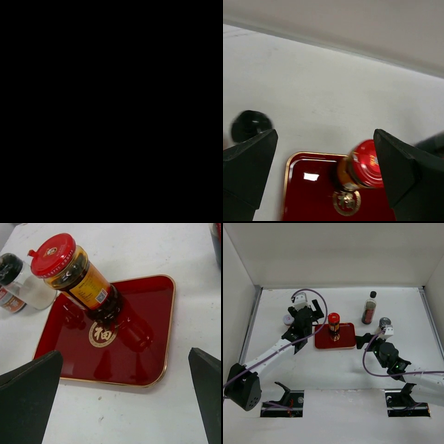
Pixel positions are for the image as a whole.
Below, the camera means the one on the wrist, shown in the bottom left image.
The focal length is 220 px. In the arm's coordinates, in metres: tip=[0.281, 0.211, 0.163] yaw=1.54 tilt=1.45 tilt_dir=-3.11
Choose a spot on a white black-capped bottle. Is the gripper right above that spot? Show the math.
White black-capped bottle: at (18, 281)
Where the gripper would land: (184, 401)
Offset right in the picture ≈ -0.246 m
Offset up in the picture ≈ 0.216 m
Picture right, in the arm's axes = (cos(yaw), sin(yaw)) = (cos(1.54), sin(1.54)) = (0.031, 1.000)
Picture up, in the arm's axes = (-sin(yaw), cos(yaw)) = (-1.000, 0.031)
Move = offset right × picture right + offset up × picture up = -0.246 × (0.031, 1.000) + 0.216 × (-1.000, 0.031) = (-0.224, -0.239) m
Target = tip + move = (0.281, 0.211) + (-0.224, -0.239) = (0.057, -0.028) m
Length of the move = √((-0.224)² + (-0.239)²) = 0.328 m
Lined up (within 0.02 m)? 0.328 ≥ 0.02, so no
